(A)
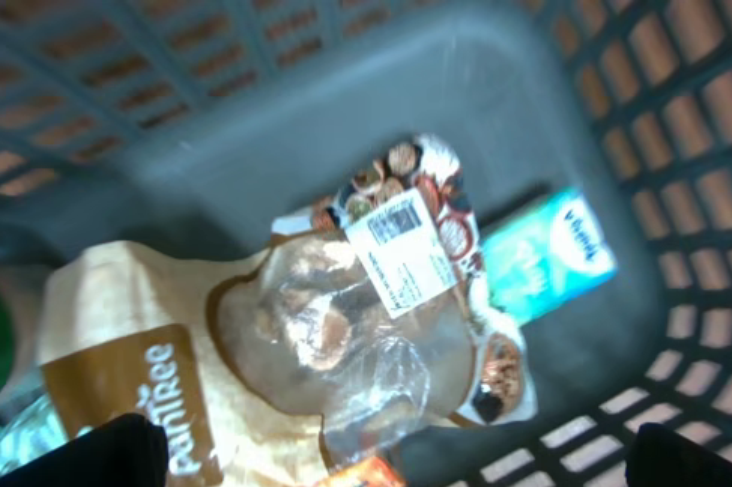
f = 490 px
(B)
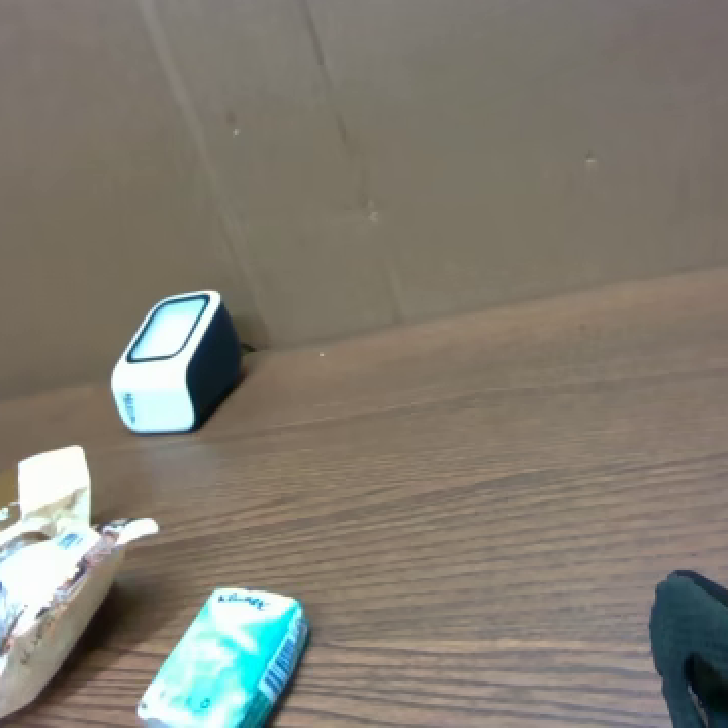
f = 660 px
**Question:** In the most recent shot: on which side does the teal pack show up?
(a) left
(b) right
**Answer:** (a)

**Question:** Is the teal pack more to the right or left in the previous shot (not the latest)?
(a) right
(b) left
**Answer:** (a)

